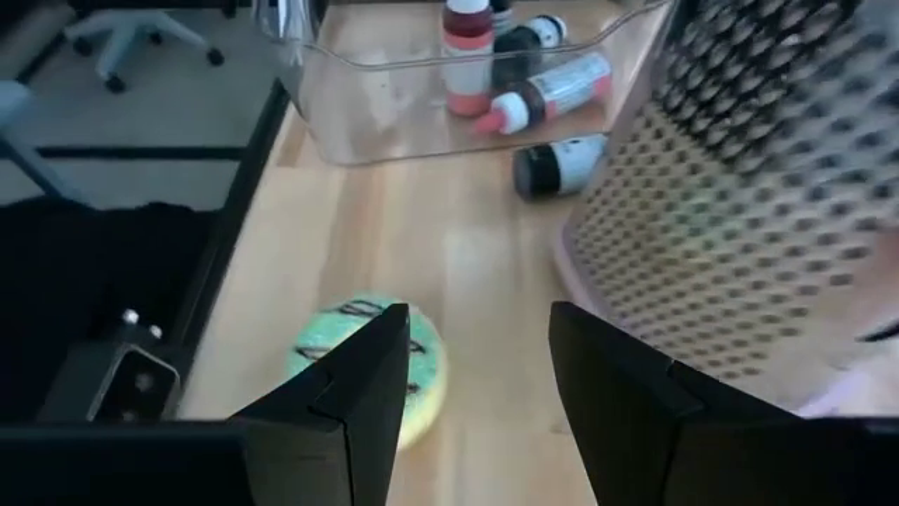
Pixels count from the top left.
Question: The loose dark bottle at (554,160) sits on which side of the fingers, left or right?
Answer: right

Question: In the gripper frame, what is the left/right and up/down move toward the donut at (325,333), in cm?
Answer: 7.3 cm to the left, then 6.5 cm down

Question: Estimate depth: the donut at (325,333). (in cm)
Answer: roughly 23.0 cm

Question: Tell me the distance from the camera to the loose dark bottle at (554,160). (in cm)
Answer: roughly 29.2 cm

